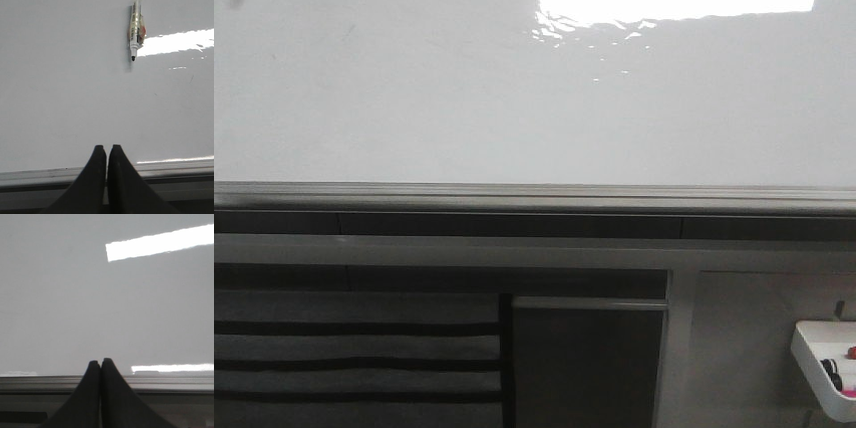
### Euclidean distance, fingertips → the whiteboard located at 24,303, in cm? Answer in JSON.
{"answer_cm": 27.2}

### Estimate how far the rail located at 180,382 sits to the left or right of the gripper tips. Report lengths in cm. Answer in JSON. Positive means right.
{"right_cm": 9.9}

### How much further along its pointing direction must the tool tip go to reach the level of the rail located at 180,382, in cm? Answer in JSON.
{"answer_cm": 12.8}

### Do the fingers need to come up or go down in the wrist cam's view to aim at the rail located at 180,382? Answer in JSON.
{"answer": "down"}

